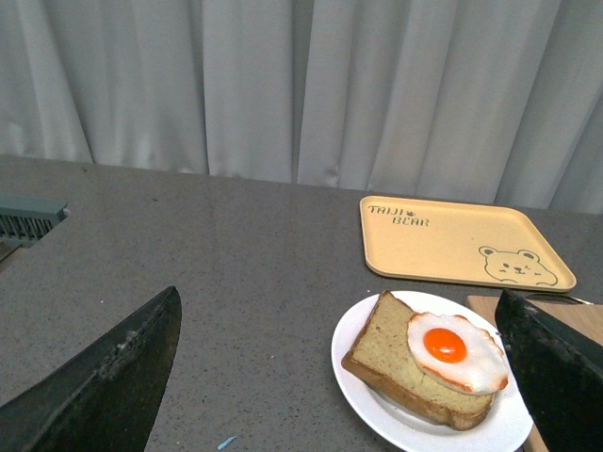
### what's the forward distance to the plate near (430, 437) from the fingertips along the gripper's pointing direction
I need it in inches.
~4.4in

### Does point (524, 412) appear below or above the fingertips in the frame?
below

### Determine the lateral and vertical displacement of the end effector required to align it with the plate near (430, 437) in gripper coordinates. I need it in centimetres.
10.2cm to the right, 24.9cm down

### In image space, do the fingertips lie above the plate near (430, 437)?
yes

